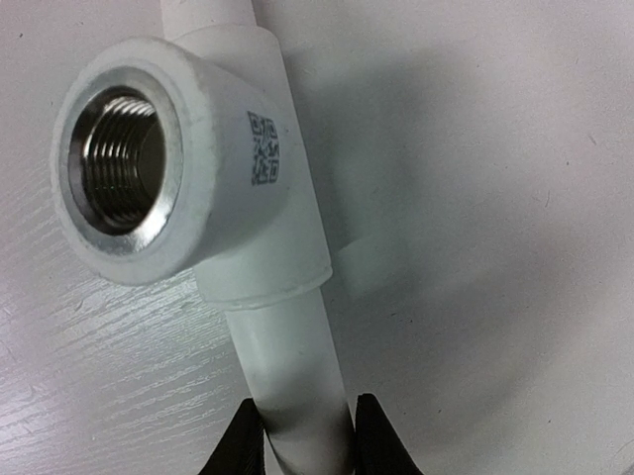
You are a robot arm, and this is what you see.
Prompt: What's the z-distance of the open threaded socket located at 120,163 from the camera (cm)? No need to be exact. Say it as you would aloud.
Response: five centimetres

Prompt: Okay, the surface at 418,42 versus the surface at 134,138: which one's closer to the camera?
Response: the surface at 134,138

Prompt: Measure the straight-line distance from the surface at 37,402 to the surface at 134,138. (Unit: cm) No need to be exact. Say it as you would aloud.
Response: twelve centimetres

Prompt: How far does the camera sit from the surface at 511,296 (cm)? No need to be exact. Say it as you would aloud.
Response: eleven centimetres

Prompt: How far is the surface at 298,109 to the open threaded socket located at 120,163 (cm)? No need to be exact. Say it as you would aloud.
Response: six centimetres

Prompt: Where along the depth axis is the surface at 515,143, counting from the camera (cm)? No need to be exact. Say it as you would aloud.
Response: eleven centimetres

